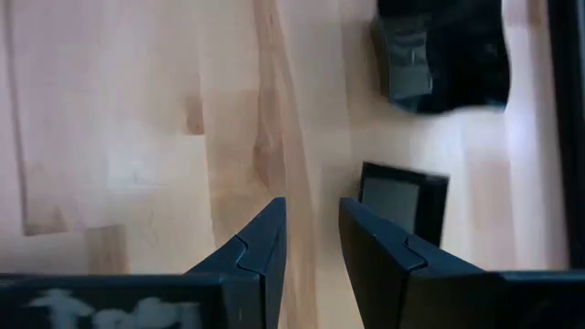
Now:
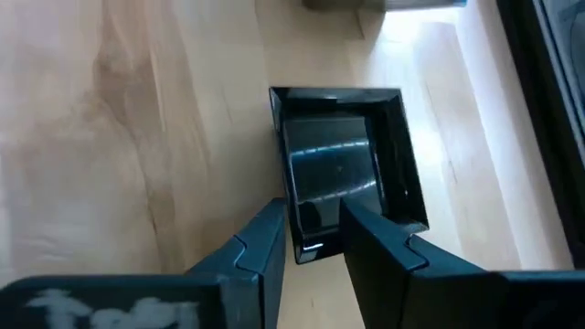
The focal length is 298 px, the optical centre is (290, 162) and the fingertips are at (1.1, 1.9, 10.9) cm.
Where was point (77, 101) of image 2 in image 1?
[244, 173]
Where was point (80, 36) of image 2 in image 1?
[246, 131]
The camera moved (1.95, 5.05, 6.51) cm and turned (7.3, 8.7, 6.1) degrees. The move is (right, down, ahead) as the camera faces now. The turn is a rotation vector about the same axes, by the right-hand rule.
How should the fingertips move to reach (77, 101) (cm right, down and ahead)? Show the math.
Same point in image 1: (244, 173)
Lens distortion: small
Without the rotation = (244, 173) rotated by (-7.3, -8.7, -6.1) degrees = (199, 220)
Shift in x = 199 - 77 = 122 px
Pixels from centre = 199 - 290 = -91 px
Depth = (focal length * move right - pixels from centre * move ahead) / shift = (298 * 1.95 - (-91) * 6.51) / 122 = (581.1 - (-592.41)) / 122 = 1173.51 / 122 = 9.6 cm
Right of the camera ≈ -7.0 cm
Down from the camera ≈ -2.0 cm
From the fingertips = (right, down, depth) - fingertips = (-7.0, -2.0, 9.6) - (1.1, 1.9, 10.9) = (-8.1, -3.9, -1.3) cm
Between the fingers? no
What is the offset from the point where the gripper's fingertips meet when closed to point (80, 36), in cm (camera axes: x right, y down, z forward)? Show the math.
Same point in image 1: (246, 131)
Lens distortion: small
Without the rotation = (246, 131) rotated by (-7.3, -8.7, -6.1) degrees = (198, 176)
Shift in y = 176 - 36 = 140 px
Pixels from centre = 176 - 162 = 14 px
Depth = (focal length * move down - pixels from centre * move ahead) / shift = (298 * 5.05 - 14 * 6.51) / 140 = (1504.9 - 91.14) / 140 = 1413.76 / 140 = 10.1 cm
Right of the camera = (x - centre x) * depth / focal length = (80 - 290) * 10.1 / 298 = -7.1 cm
Down from the camera = (y - centre y) * depth / focal length = (36 - 162) * 10.1 / 298 = -4.3 cm
From the fingertips = (right, down, depth) - fingertips = (-7.1, -4.3, 10.1) - (1.1, 1.9, 10.9) = (-8.2, -6.2, -0.8) cm
Between the fingers? no
